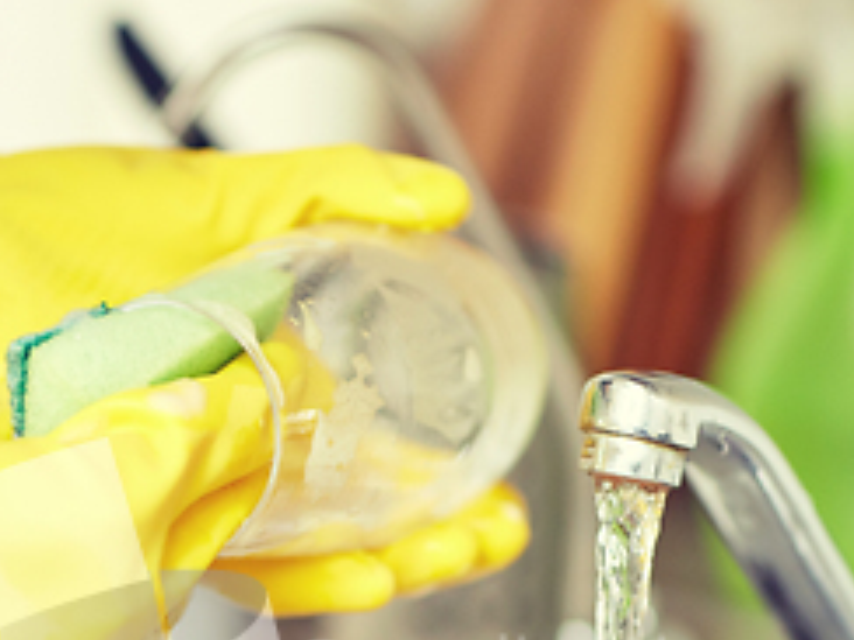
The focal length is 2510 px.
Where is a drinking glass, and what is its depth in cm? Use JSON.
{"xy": [372, 379], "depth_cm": 66.9}
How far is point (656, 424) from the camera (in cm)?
61.8
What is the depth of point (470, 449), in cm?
71.6
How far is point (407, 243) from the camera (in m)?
0.701
